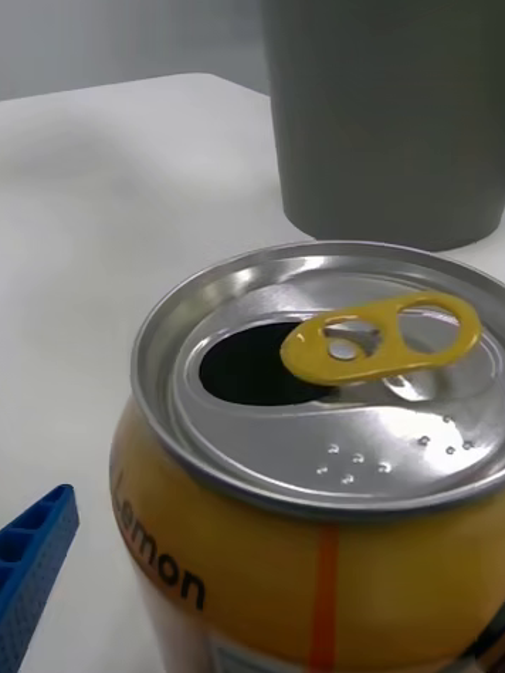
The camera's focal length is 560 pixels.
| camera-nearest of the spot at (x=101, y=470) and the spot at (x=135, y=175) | the spot at (x=101, y=470) |
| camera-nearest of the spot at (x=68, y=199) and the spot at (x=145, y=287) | the spot at (x=145, y=287) |
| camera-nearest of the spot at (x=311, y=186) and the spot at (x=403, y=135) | the spot at (x=403, y=135) |
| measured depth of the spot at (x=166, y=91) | 0.76 m |
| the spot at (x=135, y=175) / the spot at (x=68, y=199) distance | 0.07 m |
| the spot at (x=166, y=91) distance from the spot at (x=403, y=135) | 0.54 m |
